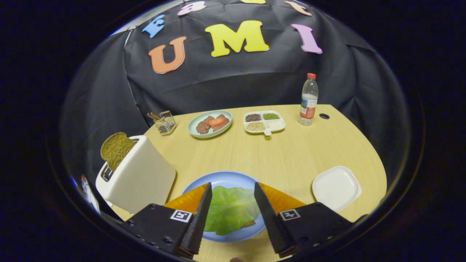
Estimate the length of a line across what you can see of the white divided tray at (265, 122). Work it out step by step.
Physical span ≈ 16.7 cm
Opposite edges: (243, 124), (284, 122)
Span in the image = √((284 - 243)² + (124 - 122)²) = 41 px
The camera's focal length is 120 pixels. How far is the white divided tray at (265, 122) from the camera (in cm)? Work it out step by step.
Depth = focal length × physical span / span in the image = 120 × 16.7 / 41 = 48.9 cm
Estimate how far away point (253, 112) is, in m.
0.540
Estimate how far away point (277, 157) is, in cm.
31.3
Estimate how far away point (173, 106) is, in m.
0.757
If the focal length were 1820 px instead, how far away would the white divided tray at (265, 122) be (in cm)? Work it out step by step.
Depth = focal length × physical span / span in the image = 1820 × 16.7 / 41 = 741.3 cm
